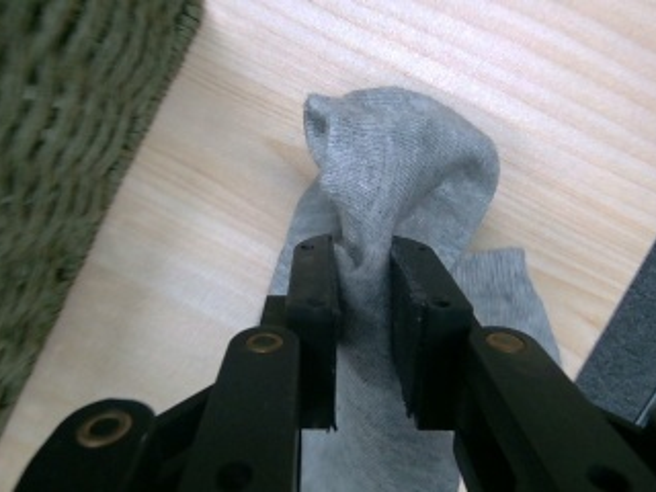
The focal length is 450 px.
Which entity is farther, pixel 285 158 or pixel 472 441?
pixel 285 158

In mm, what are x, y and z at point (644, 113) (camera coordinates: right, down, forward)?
(114, -47, 160)

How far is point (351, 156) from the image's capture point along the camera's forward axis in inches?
3.41

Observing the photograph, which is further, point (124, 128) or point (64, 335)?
point (64, 335)

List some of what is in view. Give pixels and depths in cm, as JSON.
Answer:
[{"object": "grey sock", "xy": [400, 154], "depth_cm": 8.6}]

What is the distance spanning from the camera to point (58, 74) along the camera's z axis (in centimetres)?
10.4

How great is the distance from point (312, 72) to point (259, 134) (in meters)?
0.029

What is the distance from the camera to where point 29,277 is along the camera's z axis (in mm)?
135

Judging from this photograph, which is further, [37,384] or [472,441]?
[37,384]

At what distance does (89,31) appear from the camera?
10.7cm

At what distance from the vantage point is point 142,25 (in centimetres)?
12.6

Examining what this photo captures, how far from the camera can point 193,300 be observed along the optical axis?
0.558 feet

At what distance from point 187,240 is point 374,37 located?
0.100 metres

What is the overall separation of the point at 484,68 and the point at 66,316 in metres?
0.182

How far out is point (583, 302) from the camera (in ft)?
0.553

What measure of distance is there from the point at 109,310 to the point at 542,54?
0.610 ft

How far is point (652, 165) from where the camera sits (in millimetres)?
162

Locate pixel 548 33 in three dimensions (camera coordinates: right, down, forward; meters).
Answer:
(0.078, -0.075, 0.157)
